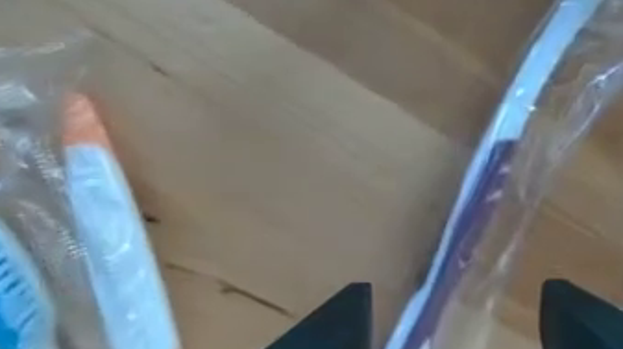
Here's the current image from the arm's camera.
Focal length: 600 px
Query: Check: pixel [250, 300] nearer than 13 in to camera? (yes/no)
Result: Yes
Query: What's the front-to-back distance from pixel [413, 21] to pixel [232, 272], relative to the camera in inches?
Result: 0.8 in
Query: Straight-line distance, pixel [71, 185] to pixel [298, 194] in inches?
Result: 1.9 in
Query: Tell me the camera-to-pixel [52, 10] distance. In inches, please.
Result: 5.3 in
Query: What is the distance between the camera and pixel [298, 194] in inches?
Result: 5.4 in
